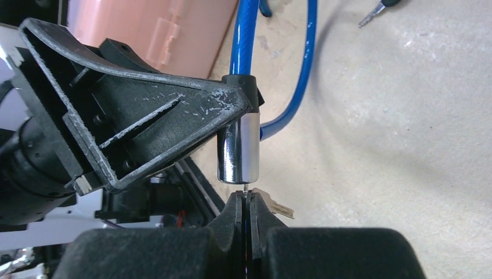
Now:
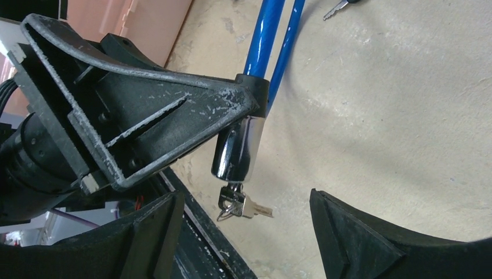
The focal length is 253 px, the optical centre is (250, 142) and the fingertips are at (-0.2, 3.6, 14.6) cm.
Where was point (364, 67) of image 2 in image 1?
[407, 71]
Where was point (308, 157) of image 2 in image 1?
[348, 170]
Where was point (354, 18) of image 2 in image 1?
[392, 21]
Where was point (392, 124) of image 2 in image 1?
[444, 131]
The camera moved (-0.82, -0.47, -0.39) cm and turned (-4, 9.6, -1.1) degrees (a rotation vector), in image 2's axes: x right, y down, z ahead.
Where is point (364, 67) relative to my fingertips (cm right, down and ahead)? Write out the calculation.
In image 1: (407, 71)
Lens distortion: small
With the camera's turn undone = (407, 71) rotated by (4, -9.6, 1.1) degrees = (357, 61)
Parallax in x = 357 - 364 = -7 px, too small to triangulate
Estimated depth ≈ 26.3 cm
Right of the camera ≈ 12.0 cm
Down from the camera ≈ -7.9 cm
From the fingertips = (right, down, depth) - fingertips = (12.0, -7.9, 26.3) - (-0.2, 3.6, 14.6) = (12.2, -11.5, 11.7) cm
Between the fingers? no
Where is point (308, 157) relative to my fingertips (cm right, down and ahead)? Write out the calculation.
In image 1: (348, 170)
Lens distortion: small
With the camera's turn undone = (348, 170) rotated by (4, -9.6, 1.1) degrees = (301, 153)
Parallax in x = 301 - 308 = -7 px, too small to triangulate
Estimated depth ≈ 29.2 cm
Right of the camera = (x - centre x) * depth / focal length = (308 - 250) * 29.2 / 253 = 6.7 cm
Down from the camera = (y - centre y) * depth / focal length = (157 - 142) * 29.2 / 253 = 1.7 cm
From the fingertips = (right, down, depth) - fingertips = (6.7, 1.7, 29.2) - (-0.2, 3.6, 14.6) = (6.9, -1.9, 14.6) cm
Between the fingers? no
